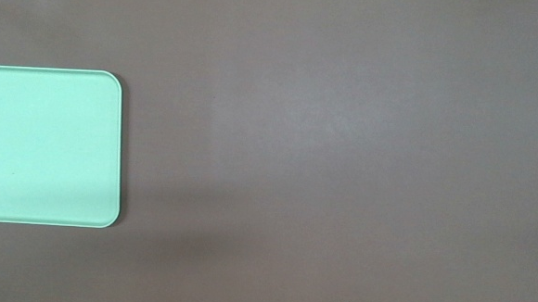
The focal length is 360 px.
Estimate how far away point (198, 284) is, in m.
0.630
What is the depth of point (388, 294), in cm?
62.5
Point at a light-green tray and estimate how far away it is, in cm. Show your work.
Position in the image: (36, 132)
Endpoints: (30, 222), (38, 69)
Size in pixels = √((38 − 30)² + (222 − 69)²) = 153 px
Physical size ≈ 26.4 cm
Depth = focal length × physical size / size in pixels = 360 × 26.4 / 153 = 62.1 cm
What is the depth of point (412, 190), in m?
0.606
